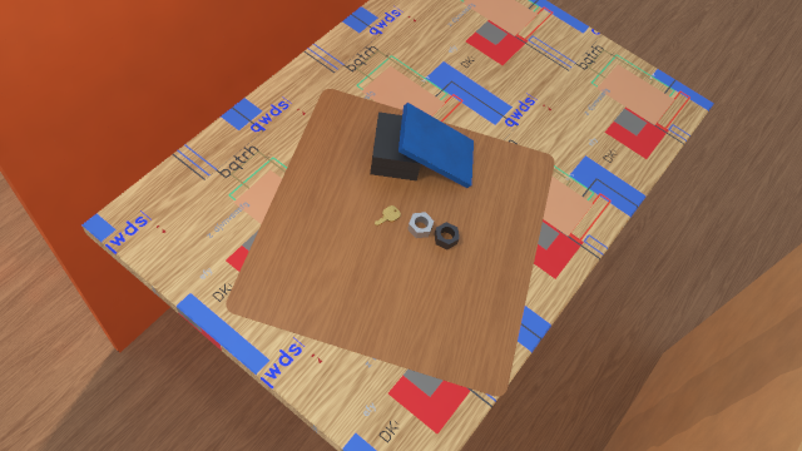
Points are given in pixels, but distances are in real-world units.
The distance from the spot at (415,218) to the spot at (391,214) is 0.04m.
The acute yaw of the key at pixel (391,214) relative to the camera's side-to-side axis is 39 deg.
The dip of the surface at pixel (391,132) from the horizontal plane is 0 deg.
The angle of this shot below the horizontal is 59 deg.
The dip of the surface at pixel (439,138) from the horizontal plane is 31 deg.
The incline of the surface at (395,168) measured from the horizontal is 90 deg.
